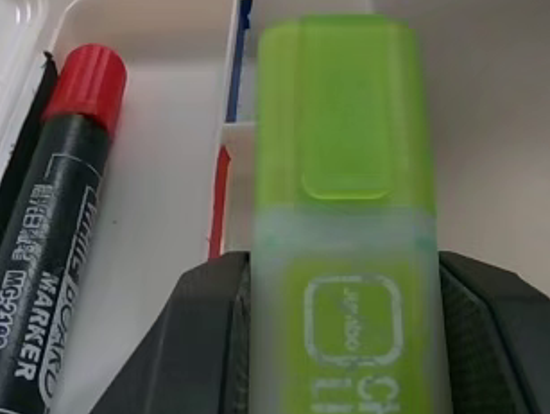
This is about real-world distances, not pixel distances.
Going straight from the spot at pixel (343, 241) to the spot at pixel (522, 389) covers 3.1 cm.
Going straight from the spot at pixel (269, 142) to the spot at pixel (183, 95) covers 10.4 cm.
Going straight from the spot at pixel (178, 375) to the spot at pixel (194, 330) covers 0.8 cm.
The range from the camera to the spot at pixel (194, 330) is 7.7 cm.
